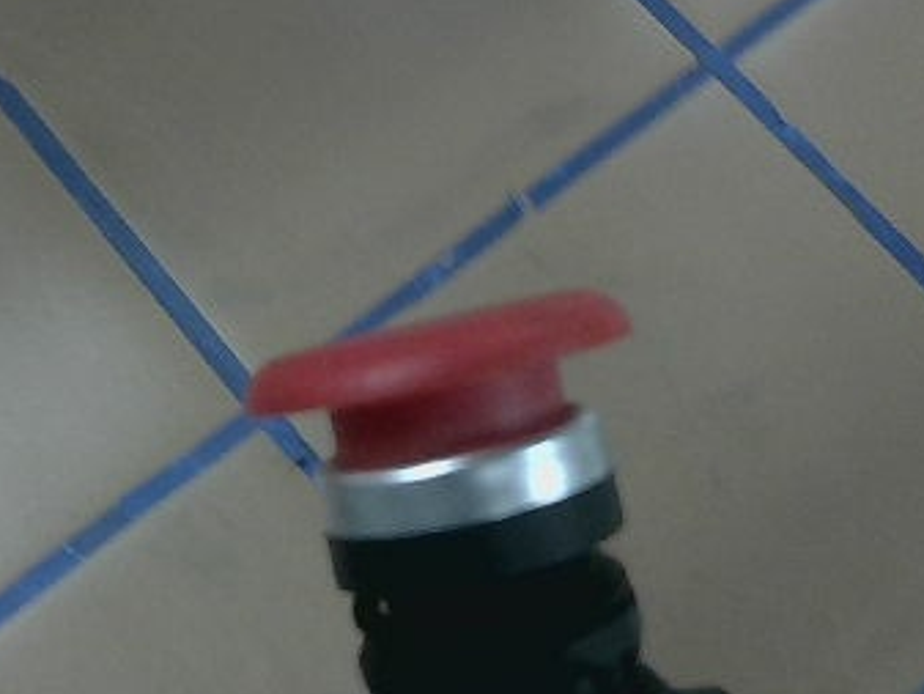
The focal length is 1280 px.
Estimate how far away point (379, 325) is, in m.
0.493
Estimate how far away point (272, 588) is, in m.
0.458
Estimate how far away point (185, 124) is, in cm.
51.4
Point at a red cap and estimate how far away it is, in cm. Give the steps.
Pixel: (459, 382)
Edge pixels: (428, 321), (457, 450)
Size in pixels = √((457 − 428)² + (450 − 321)²) = 132 px
Physical size ≈ 1.4 cm
Distance = focal length × physical size / size in pixels = 1280 × 1.4 / 132 = 13.6 cm
